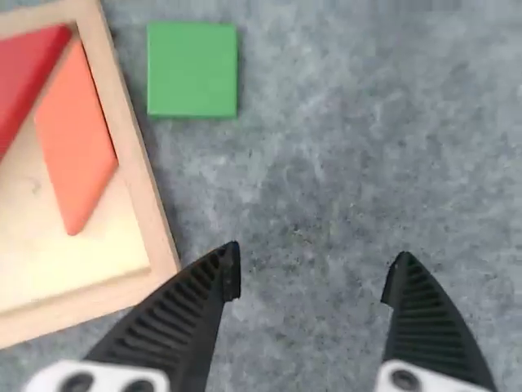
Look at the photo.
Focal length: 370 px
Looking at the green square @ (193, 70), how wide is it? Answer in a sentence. A grasp on the green square @ (193, 70) requires a jaw opening of about 1.4 in.
